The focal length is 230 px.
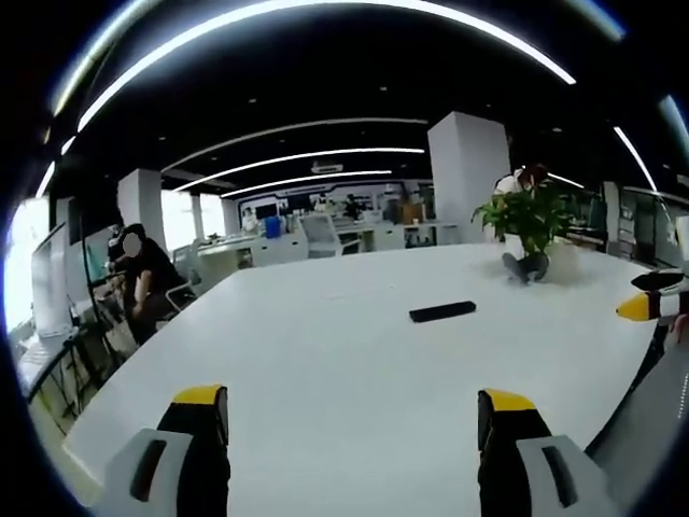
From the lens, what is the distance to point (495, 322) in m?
0.38

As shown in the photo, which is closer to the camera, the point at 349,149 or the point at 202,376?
the point at 202,376

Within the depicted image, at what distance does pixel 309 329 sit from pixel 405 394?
0.25 metres

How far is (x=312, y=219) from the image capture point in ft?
6.82

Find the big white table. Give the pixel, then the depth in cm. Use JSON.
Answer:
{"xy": [323, 357], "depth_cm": 35.1}

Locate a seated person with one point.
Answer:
(144, 285)

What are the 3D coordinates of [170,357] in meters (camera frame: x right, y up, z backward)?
(-0.387, -0.166, -0.335)

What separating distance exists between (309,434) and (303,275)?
2.303 ft

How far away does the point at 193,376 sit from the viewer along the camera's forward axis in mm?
287

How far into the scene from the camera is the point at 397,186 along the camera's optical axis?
4.65 metres

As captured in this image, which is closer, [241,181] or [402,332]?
[402,332]

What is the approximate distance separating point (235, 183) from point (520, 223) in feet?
17.30

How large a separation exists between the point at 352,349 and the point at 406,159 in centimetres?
510.4

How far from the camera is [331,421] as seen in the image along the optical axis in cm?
22.1

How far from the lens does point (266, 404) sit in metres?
0.25

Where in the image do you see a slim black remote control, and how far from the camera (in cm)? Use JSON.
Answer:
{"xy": [443, 311], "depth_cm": 45.1}

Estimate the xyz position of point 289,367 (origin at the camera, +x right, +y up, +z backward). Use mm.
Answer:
(-105, -142, -327)

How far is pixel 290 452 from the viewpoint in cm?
17.6

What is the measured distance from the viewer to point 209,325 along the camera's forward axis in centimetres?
48.1

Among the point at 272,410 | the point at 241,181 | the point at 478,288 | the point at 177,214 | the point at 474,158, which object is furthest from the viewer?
the point at 241,181
